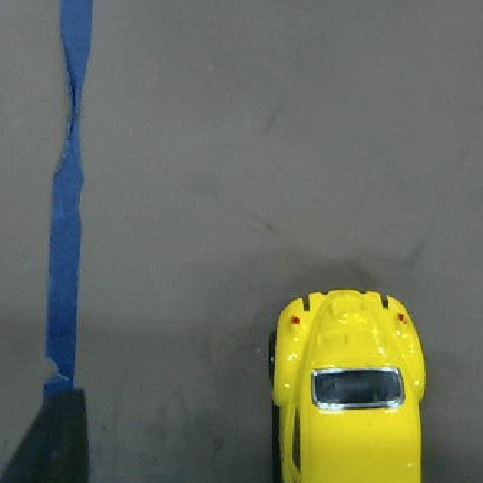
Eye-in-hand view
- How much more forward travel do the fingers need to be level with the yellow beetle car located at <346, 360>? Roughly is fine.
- ~0.03 meters
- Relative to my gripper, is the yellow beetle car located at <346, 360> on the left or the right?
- Right
